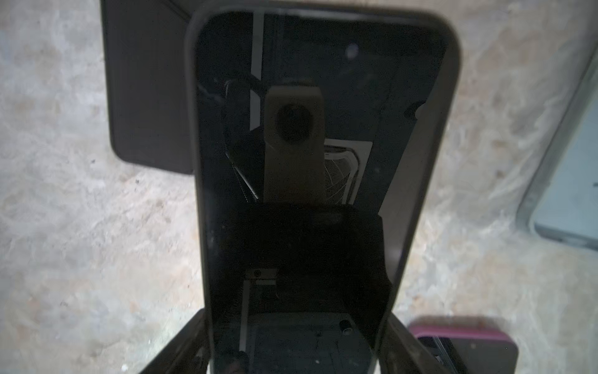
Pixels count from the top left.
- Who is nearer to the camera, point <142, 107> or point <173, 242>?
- In the depth comparison of point <142, 107> and point <173, 242>, the closer one is point <142, 107>.
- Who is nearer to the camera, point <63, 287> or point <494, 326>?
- In the depth comparison of point <63, 287> and point <494, 326>, the closer one is point <494, 326>.
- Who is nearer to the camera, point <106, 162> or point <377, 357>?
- In the depth comparison of point <106, 162> and point <377, 357>, the closer one is point <377, 357>.
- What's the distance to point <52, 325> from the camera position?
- The depth of point <52, 325> is 8.5 inches.
